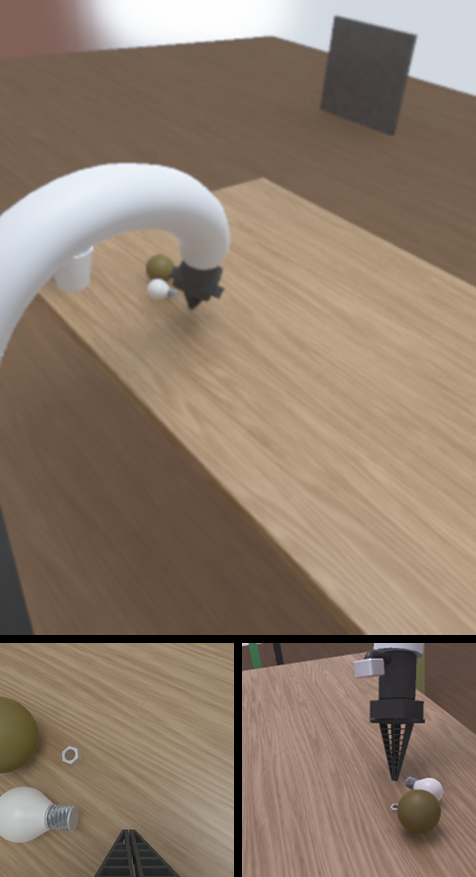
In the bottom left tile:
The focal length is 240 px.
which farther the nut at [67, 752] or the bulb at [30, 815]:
the nut
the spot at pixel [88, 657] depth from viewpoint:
20.7cm
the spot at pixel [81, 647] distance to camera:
21.2cm
